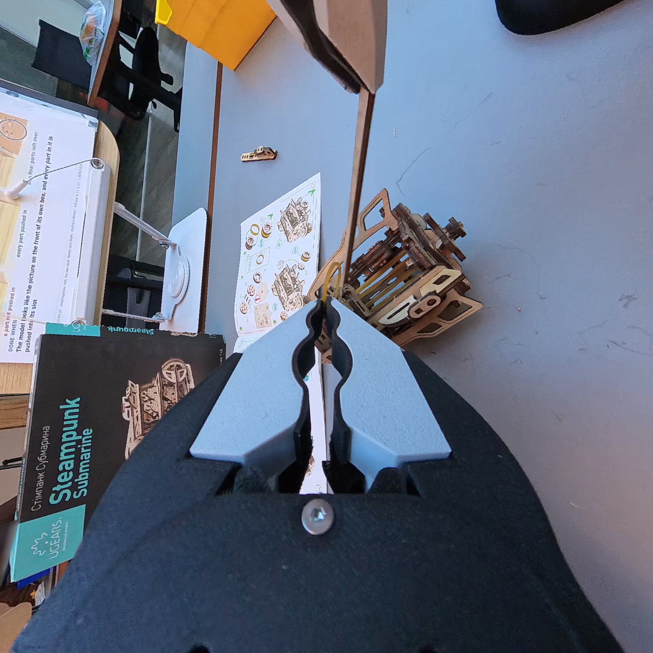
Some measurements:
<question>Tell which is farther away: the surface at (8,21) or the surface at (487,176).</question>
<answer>surface at (8,21)</answer>
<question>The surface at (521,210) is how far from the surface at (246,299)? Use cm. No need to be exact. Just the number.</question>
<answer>27</answer>
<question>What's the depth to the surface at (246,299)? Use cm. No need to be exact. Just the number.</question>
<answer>33</answer>
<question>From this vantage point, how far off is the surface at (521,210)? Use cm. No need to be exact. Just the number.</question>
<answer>16</answer>
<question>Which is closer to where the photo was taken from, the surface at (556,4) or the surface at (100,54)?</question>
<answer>surface at (556,4)</answer>
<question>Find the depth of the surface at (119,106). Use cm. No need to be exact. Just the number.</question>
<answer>220</answer>
